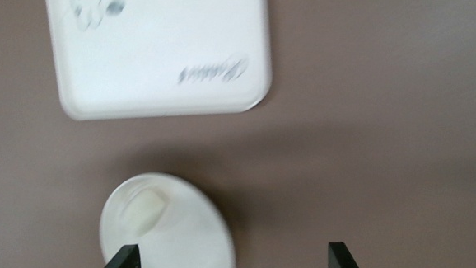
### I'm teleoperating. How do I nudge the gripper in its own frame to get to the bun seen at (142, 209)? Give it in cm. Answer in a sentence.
In the gripper's own frame, the offset from the fingertips to the bun seen at (142, 209) is 13.2cm left, 6.7cm down and 23.8cm forward.

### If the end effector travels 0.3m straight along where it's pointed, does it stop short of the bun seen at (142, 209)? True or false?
False.

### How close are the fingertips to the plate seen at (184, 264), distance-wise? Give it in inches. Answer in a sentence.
The gap between the jaw tips and the plate seen at (184, 264) is about 10.9in.

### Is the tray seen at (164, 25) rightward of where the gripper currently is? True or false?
False.

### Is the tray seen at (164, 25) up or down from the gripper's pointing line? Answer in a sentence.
In the end effector's frame, pointing straight at the tray seen at (164, 25) requires the gripper to move up.

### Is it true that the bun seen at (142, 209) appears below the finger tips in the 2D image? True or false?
False.

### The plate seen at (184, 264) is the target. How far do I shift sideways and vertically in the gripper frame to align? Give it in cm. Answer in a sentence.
The alignment correction needed for the plate seen at (184, 264) in gripper coordinates is 7.9cm left and 13.6cm down.

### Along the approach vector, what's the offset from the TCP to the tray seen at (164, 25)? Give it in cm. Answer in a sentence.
In the pointing direction, the distance still to close between the jaws and the tray seen at (164, 25) is 23.1cm.

